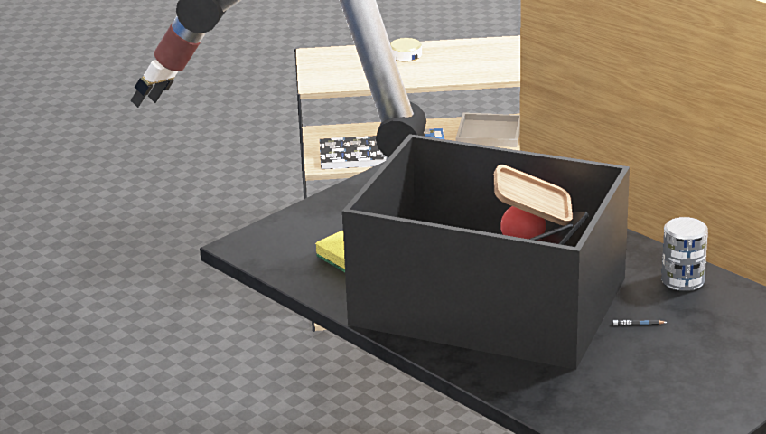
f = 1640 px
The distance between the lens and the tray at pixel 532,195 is 2.8 meters.
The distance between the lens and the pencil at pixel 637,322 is 2.7 meters.
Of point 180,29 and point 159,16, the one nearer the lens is point 180,29.
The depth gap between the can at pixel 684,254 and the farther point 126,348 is 1.7 meters.
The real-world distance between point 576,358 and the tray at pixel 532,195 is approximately 0.3 meters.
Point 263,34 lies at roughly 6.4 meters from the camera.
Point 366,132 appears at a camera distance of 4.5 meters.
